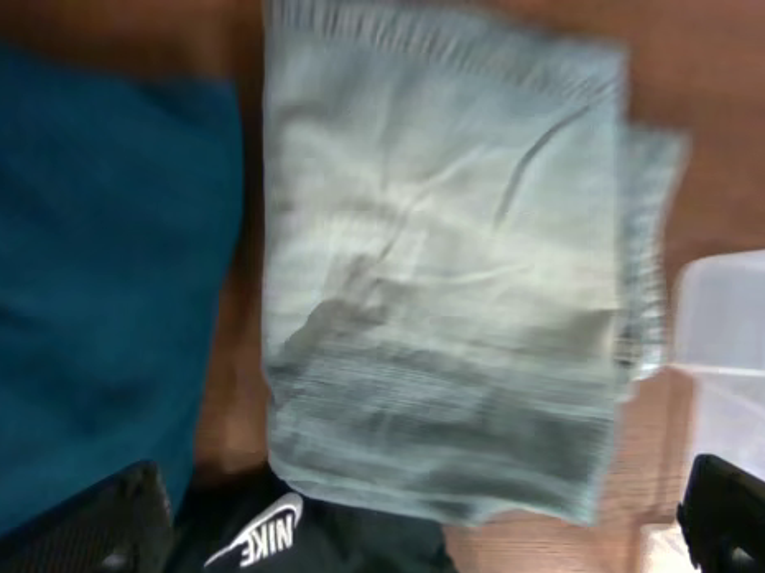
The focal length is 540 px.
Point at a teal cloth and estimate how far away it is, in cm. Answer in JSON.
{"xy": [51, 282], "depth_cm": 21.5}
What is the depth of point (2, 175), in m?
0.209
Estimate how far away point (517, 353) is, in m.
0.264
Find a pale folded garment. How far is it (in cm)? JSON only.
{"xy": [446, 282], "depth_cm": 25.9}
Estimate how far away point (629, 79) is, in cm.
31.6
